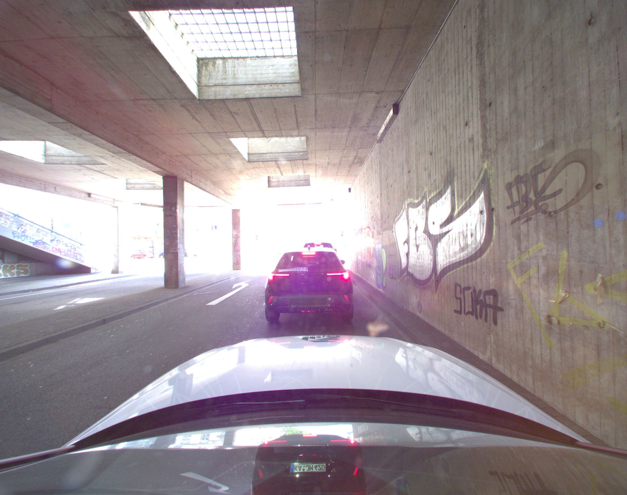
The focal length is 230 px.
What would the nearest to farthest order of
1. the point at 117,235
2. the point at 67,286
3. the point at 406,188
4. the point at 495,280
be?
the point at 495,280 < the point at 406,188 < the point at 67,286 < the point at 117,235

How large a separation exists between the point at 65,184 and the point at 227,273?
28.8 ft

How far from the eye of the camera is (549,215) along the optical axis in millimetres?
2062

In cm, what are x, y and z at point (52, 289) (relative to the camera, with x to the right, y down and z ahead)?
(-1174, 192, 1039)

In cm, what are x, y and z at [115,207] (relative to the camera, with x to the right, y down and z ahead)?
(-1343, -253, 1556)

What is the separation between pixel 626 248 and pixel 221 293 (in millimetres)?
8474

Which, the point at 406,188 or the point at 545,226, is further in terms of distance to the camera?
the point at 406,188

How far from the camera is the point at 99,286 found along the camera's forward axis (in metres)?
10.8

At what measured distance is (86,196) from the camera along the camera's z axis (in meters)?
13.6

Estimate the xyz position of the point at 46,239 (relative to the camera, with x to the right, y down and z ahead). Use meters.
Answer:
(-15.01, -0.37, 12.95)

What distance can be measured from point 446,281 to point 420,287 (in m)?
0.96

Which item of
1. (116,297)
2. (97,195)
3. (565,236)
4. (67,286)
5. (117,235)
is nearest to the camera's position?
(565,236)

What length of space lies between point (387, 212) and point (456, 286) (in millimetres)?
3572

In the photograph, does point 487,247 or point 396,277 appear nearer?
point 487,247

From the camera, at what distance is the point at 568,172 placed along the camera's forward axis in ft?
6.28

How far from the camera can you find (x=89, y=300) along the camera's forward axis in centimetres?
725

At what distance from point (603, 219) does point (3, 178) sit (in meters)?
17.7

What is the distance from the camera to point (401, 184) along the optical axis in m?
5.54

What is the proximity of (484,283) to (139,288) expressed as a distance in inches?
448

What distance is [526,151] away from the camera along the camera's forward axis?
227 centimetres

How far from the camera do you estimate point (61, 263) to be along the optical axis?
14727 millimetres

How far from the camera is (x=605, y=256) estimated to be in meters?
1.67
